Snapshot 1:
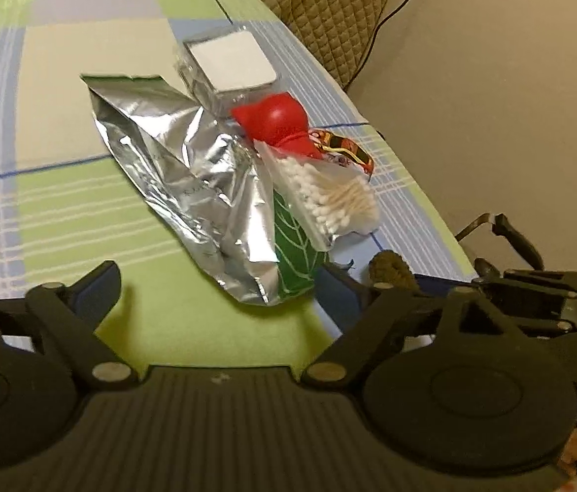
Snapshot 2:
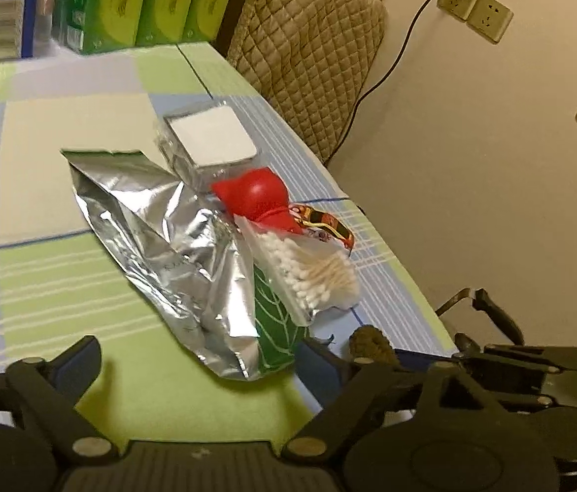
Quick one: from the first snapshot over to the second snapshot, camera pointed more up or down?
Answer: up
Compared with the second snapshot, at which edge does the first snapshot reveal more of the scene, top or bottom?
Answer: bottom
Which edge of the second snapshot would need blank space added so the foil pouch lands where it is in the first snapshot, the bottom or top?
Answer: bottom
